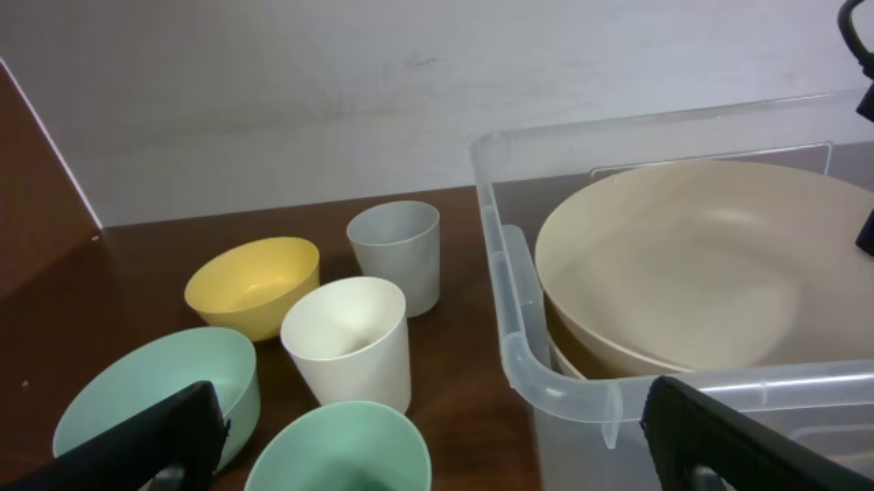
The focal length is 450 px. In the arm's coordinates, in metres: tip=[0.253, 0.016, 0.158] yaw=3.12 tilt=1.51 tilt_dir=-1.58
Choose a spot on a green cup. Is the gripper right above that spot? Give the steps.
Green cup: at (350, 449)
Spot straight below the gripper: below the picture
Offset right in the picture: about -0.056 m
Offset up in the picture: about 0.071 m
Picture right, in the arm's axes = (cos(yaw), sin(yaw)) = (cos(3.12), sin(3.12)) = (-1.000, 0.022)
Picture up, in the arm's axes = (-sin(yaw), cos(yaw)) = (-0.022, -1.000)
Move = offset right * picture right + offset up * picture up = -0.056 * (-1.000, 0.022) + 0.071 * (-0.022, -1.000) = (0.054, -0.072) m
Target = tip + move = (0.253, 0.016) + (0.054, -0.072) = (0.307, -0.056) m
Length of the move = sqrt(0.054^2 + (-0.072)^2) = 0.090 m
Lined up (within 0.02 m)? 0.090 >= 0.02, so no
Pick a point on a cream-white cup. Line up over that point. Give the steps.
Cream-white cup: at (344, 325)
Spot straight below the gripper: below the picture
Offset right in the picture: about -0.080 m
Offset up in the picture: about 0.175 m
Picture right, in the arm's axes = (cos(yaw), sin(yaw)) = (cos(3.12), sin(3.12)) = (-1.000, 0.022)
Picture up, in the arm's axes = (-sin(yaw), cos(yaw)) = (-0.022, -1.000)
Move = offset right * picture right + offset up * picture up = -0.080 * (-1.000, 0.022) + 0.175 * (-0.022, -1.000) = (0.076, -0.177) m
Target = tip + move = (0.253, 0.016) + (0.076, -0.177) = (0.329, -0.161) m
Length of the move = sqrt(0.076^2 + (-0.177)^2) = 0.193 m
Already lined up (within 0.02 m)? 0.193 >= 0.02, so no
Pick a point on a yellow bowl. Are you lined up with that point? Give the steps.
Yellow bowl: at (243, 291)
Spot straight below the gripper: below the picture
Offset right in the picture: about -0.216 m
Offset up in the picture: about 0.296 m
Picture right, in the arm's axes = (cos(yaw), sin(yaw)) = (cos(3.12), sin(3.12)) = (-1.000, 0.022)
Picture up, in the arm's axes = (-sin(yaw), cos(yaw)) = (-0.022, -1.000)
Move = offset right * picture right + offset up * picture up = -0.216 * (-1.000, 0.022) + 0.296 * (-0.022, -1.000) = (0.209, -0.301) m
Target = tip + move = (0.253, 0.016) + (0.209, -0.301) = (0.462, -0.285) m
Length of the move = sqrt(0.209^2 + (-0.301)^2) = 0.366 m
Lined up (within 0.02 m)? 0.366 >= 0.02, so no
